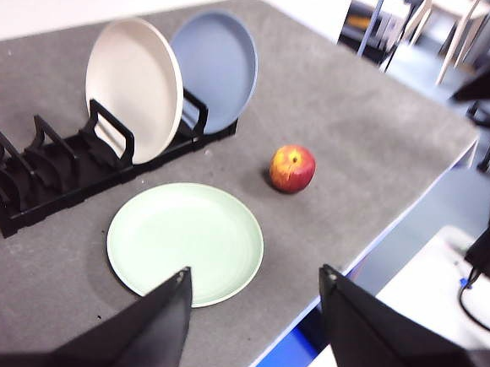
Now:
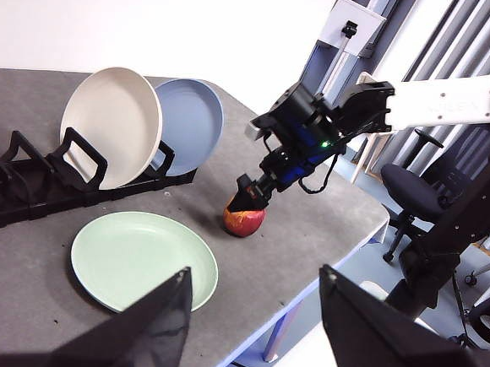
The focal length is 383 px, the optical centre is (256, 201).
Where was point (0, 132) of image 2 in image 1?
[33, 112]
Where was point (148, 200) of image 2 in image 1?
[188, 164]
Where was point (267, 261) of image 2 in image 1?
[322, 217]
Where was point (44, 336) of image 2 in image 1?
hidden
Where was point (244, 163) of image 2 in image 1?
[295, 98]
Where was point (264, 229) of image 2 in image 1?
[320, 178]
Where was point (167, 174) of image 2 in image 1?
[205, 131]
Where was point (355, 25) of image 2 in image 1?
out of view
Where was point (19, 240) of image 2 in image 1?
[59, 232]
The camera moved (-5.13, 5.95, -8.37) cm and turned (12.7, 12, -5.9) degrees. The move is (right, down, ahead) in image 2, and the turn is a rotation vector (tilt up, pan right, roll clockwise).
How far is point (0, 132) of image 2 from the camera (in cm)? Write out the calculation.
In image 1: (33, 112)
Lens distortion: small
Without the rotation = (33, 112) rotated by (-12.7, -12, 5.9) degrees = (-72, 162)
Shift in x = -72 - 0 = -72 px
Pixels from centre = -72 - 256 = -328 px
Depth = (focal length × move right - pixels from centre × move ahead) / shift = (383 × (-5.13) - (-328) × (-8.37)) / (-72) = (-1964.79 - 2745.36) / (-72) = -4710.15 / (-72) = 65.4 cm
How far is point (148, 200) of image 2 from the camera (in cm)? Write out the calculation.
In image 1: (188, 164)
Lens distortion: small
Without the rotation = (188, 164) rotated by (-12.7, -12, 5.9) degrees = (100, 238)
Shift in x = 100 - 148 = -48 px
Pixels from centre = 100 - 256 = -156 px
Depth = (focal length × move right - pixels from centre × move ahead) / shift = (383 × (-5.13) - (-156) × (-8.37)) / (-48) = (-1964.79 - 1305.72) / (-48) = -3270.51 / (-48) = 68.1 cm
